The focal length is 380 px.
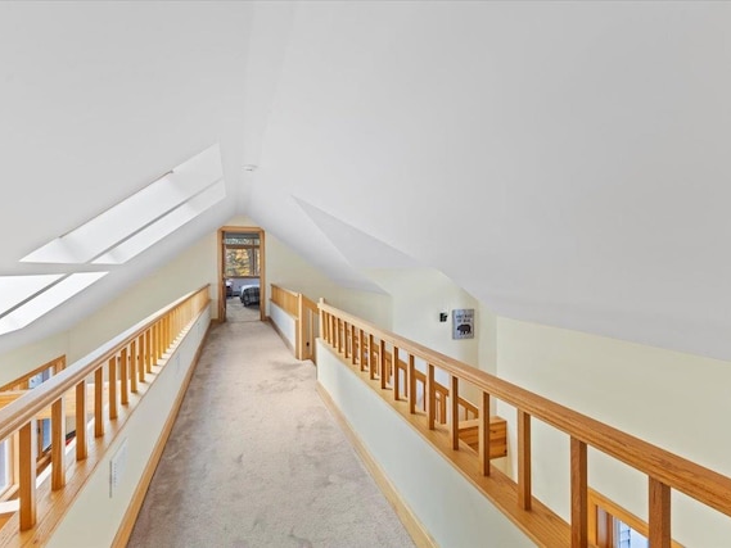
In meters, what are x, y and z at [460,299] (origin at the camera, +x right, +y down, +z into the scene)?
(1.45, 0.39, 5.86)

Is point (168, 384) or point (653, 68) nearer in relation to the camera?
point (653, 68)

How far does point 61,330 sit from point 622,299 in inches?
297

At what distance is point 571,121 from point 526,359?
223 centimetres

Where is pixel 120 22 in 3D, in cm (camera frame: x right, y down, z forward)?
(-65, -67, 99)

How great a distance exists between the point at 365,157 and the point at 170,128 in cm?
99

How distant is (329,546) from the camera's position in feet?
5.54

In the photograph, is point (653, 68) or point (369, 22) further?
point (369, 22)

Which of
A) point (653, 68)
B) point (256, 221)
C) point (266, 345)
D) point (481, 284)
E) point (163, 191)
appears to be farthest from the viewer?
point (256, 221)

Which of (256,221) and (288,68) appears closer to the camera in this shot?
(288,68)

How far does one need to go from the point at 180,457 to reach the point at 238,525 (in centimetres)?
82

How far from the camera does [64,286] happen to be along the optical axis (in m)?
4.20

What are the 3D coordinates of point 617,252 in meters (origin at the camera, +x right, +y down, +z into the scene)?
(0.87, -0.08, 1.34)

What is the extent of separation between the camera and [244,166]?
3.53 m

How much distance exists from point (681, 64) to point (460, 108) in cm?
56

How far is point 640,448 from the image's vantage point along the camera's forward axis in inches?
33.5

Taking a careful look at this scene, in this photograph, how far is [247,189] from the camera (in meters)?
4.69

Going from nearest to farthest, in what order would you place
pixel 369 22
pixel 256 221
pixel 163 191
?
pixel 369 22 < pixel 163 191 < pixel 256 221

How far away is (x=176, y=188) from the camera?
3.51m

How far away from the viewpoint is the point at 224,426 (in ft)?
9.34

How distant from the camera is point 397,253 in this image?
3.63m

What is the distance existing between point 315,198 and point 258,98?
4.20 ft

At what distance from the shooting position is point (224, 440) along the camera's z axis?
2618mm
